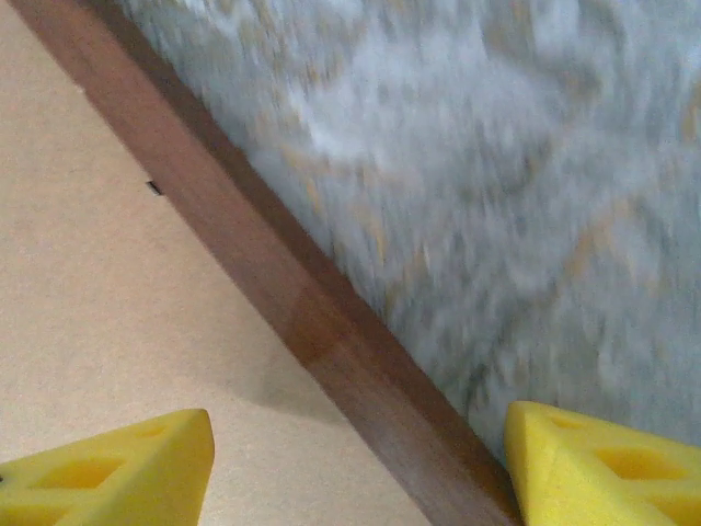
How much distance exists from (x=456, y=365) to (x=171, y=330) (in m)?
0.073

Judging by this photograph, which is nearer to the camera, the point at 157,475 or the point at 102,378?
the point at 157,475

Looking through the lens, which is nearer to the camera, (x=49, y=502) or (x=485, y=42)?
(x=49, y=502)

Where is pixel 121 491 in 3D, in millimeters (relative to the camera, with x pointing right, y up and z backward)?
(-33, -33, -61)

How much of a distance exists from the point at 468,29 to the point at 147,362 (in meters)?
0.113

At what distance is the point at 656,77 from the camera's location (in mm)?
79

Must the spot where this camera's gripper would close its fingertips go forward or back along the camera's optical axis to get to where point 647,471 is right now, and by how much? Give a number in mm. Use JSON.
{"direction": "back", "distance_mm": 24}

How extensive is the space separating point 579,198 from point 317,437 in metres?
0.083

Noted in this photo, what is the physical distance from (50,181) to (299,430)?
9.4 cm

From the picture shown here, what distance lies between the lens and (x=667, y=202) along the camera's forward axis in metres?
0.082

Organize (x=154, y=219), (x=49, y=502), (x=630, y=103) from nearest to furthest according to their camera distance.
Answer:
(x=49, y=502) → (x=630, y=103) → (x=154, y=219)

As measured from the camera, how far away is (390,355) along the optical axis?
94 mm

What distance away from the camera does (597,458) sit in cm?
6.7

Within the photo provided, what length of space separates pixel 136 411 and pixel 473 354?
0.095 meters

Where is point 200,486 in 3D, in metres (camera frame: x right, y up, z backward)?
(-0.031, -0.046, -0.088)

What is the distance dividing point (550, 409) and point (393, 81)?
2.98 inches

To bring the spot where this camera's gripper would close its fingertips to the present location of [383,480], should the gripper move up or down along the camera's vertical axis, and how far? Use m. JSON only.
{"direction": "down", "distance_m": 0.018}

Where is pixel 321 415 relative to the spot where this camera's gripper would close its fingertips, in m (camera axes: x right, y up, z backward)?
(-0.009, -0.003, -0.015)

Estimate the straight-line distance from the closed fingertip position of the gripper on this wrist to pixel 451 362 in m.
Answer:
0.026

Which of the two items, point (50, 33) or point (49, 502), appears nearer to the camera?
point (49, 502)

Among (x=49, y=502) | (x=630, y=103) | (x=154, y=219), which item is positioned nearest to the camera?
(x=49, y=502)

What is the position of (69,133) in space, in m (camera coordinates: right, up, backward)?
(-0.075, 0.035, -0.112)

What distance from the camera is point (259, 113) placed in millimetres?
102

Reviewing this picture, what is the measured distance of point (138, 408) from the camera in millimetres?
121

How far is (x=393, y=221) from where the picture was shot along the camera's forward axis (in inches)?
3.83

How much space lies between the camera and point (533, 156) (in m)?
0.087

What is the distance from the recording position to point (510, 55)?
0.281ft
